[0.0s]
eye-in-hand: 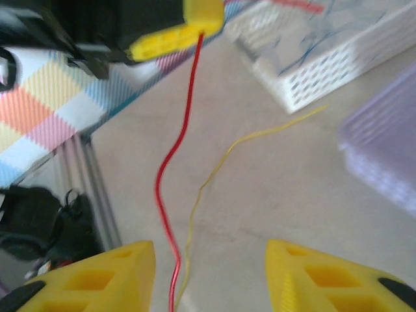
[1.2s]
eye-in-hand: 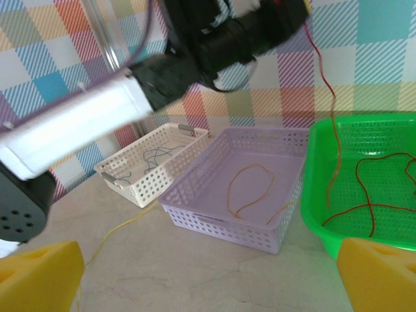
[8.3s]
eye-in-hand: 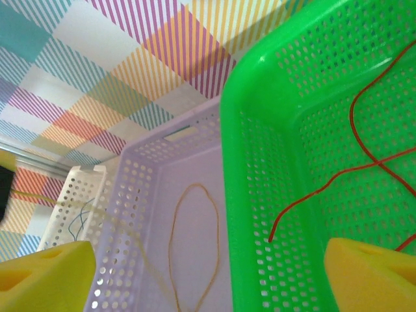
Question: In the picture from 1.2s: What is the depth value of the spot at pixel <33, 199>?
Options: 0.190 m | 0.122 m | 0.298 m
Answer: 0.298 m

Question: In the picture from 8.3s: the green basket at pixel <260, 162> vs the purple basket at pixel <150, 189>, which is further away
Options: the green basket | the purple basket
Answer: the purple basket

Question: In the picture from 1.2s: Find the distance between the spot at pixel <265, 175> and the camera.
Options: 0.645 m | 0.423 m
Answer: 0.645 m

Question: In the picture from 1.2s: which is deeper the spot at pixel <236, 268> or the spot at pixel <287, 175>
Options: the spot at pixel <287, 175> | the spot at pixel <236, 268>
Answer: the spot at pixel <287, 175>

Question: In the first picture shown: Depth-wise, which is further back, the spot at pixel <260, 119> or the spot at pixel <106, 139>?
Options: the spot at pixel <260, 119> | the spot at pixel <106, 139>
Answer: the spot at pixel <106, 139>

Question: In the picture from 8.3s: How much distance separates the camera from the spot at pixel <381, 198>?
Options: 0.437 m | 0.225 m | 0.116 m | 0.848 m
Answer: 0.225 m

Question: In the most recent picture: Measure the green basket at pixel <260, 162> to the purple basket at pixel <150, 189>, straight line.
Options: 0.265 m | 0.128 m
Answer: 0.265 m

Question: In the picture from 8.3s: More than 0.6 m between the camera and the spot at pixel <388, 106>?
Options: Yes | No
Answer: No

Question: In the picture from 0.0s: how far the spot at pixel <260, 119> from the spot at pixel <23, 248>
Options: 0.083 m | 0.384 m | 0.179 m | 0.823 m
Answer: 0.384 m

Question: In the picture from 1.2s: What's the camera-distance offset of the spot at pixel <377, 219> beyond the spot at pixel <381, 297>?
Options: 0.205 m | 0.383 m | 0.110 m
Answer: 0.383 m

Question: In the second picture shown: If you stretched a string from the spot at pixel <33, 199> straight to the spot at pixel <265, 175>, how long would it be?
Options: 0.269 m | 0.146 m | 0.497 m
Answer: 0.497 m

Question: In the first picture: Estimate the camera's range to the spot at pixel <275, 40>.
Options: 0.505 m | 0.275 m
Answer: 0.505 m

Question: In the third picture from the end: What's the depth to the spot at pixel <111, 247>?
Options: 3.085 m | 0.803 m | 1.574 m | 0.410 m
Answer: 0.410 m

